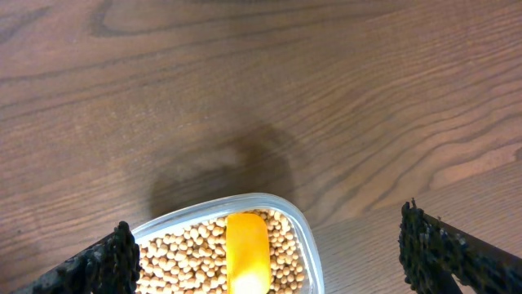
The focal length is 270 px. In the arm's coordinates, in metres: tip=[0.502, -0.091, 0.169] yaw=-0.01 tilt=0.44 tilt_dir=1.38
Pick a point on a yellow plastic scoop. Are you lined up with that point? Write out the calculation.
Yellow plastic scoop: at (247, 232)
Where the gripper would land: (244, 180)
Gap right in the picture ≈ 0.000 m
Gap up in the picture ≈ -0.029 m
Picture right, in the arm's axes = (cos(yaw), sin(yaw)) = (cos(-0.01), sin(-0.01)) = (1.000, -0.010)
Picture up, in the arm's axes = (-sin(yaw), cos(yaw)) = (0.010, 1.000)
Move = gap right × picture right + gap up × picture up = 0.000 × (1.000, -0.010) + (-0.029) × (0.010, 1.000) = (0.000, -0.029) m
New position = tip + move = (0.502, -0.091) + (0.000, -0.029) = (0.502, -0.120) m
Length of the move = √(0.000² + (-0.029)²) = 0.029 m
Lined up (within 0.02 m)? 0.029 ≥ 0.02, so no
